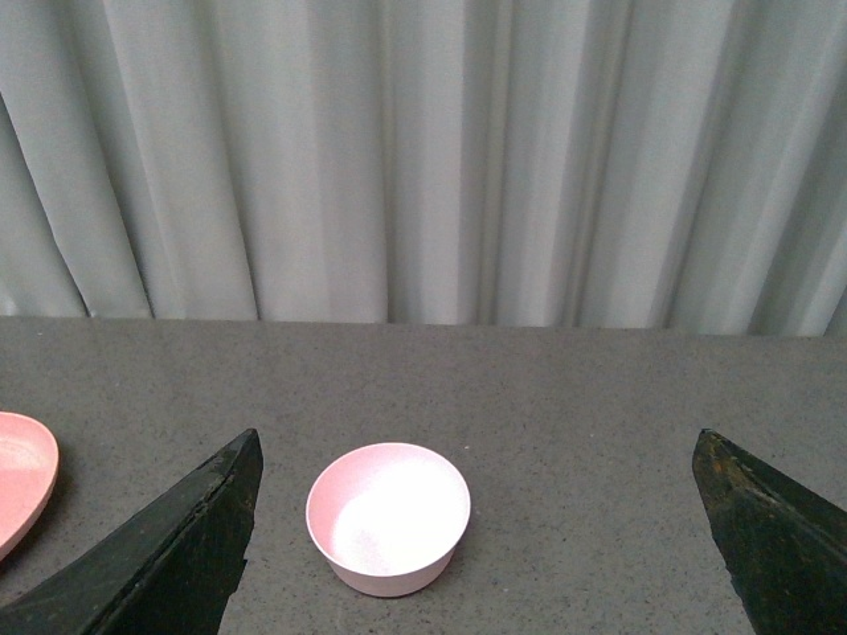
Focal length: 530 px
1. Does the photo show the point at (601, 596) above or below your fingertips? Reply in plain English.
In the photo, the point at (601, 596) is below the fingertips.
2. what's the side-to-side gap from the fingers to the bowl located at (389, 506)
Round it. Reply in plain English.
Measured left/right from the fingertips, the bowl located at (389, 506) sits 4 cm left.
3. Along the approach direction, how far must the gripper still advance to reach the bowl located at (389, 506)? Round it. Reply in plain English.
Projected onto the approach axis, the distance from the fingertips to the bowl located at (389, 506) comes to 23 cm.
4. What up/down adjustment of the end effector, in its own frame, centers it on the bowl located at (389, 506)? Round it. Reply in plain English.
The vertical component of the bowl located at (389, 506)'s offset from the gripper axis, in the wrist image, is 28 cm down.
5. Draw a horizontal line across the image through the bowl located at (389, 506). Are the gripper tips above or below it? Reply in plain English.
The gripper tips appear above the bowl located at (389, 506) in the image.
